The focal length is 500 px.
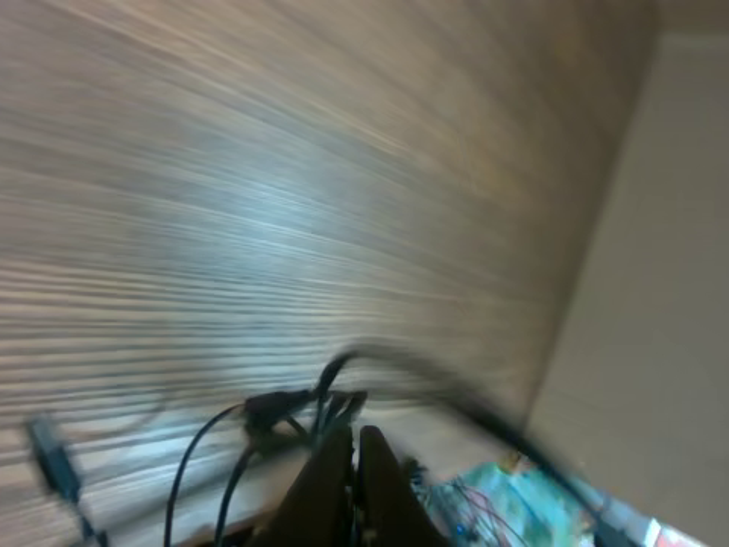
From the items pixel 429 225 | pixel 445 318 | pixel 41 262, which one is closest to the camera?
pixel 41 262

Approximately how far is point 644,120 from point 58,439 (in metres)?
0.949

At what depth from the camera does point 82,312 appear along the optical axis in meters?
0.276

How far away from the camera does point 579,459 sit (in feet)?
2.877

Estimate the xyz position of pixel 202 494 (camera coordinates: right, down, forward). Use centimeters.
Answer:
(-12.7, 17.4, 38.4)

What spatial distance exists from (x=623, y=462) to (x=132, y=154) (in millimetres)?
885

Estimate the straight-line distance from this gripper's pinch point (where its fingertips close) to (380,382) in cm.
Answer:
43.2

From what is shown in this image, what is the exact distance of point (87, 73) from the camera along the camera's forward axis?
0.244 m

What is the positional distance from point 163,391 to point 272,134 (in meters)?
0.188

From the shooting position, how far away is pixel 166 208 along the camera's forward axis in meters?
0.294

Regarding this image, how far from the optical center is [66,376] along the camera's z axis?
0.279 meters

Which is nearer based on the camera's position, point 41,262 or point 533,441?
point 41,262

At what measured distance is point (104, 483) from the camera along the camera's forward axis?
317 mm

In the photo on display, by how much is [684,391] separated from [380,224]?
64.4cm

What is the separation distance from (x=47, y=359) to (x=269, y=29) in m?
0.236

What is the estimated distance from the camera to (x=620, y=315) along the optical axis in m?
0.850

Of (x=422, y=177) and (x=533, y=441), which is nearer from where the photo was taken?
(x=422, y=177)

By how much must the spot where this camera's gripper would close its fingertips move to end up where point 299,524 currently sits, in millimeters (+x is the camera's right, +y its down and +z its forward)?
(-6, -4, -37)

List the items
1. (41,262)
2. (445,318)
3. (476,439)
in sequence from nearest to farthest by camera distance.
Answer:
(41,262) → (445,318) → (476,439)

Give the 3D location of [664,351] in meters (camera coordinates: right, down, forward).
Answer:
(0.492, 0.128, 0.805)

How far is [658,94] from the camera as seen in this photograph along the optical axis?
84.4 cm

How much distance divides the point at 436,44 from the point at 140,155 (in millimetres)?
278

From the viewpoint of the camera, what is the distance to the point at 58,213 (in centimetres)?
25.2

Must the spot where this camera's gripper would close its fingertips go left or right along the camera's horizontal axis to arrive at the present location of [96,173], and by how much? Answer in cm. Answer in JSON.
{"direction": "left", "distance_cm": 14.1}

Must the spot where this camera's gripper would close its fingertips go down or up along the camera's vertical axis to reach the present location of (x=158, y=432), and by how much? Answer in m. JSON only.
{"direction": "down", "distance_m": 0.075}

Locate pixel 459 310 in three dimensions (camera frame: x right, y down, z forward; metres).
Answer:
(0.115, 0.045, 0.600)

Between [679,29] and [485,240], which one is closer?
[485,240]
